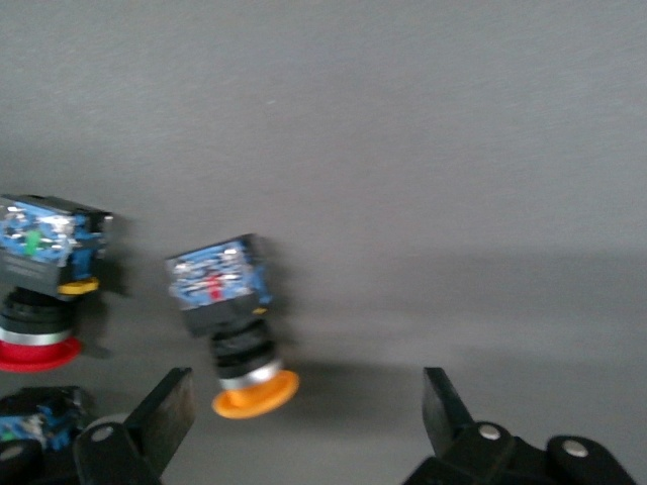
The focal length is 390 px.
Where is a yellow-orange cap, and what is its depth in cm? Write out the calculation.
Position in the image: (253, 401)
Endpoints: (216, 412), (298, 383)
Apparent size = sqrt((298 - 216)**2 + (412 - 383)**2) = 87 px
Real size ~ 3.9 cm
Distance from the camera = focal length * real size / apparent size = 390 * 3.9 / 87 = 17.5 cm
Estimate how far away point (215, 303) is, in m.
0.172
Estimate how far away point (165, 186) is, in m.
0.194
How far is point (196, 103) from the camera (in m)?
0.186
